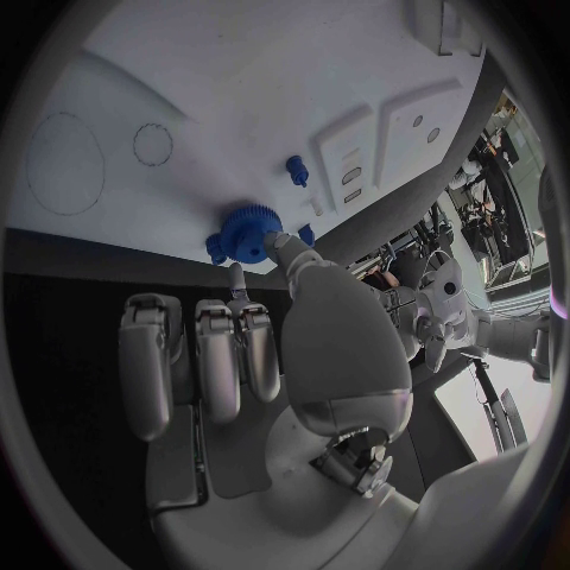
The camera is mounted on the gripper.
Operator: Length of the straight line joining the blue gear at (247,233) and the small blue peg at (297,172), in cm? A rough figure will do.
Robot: 6 cm
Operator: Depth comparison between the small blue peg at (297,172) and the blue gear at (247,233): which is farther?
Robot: the blue gear
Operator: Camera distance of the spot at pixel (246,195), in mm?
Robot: 126 mm
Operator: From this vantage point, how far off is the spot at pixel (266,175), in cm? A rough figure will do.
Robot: 12 cm
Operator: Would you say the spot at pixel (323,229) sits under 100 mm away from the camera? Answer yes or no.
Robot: no
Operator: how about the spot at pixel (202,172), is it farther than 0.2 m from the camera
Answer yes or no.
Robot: no
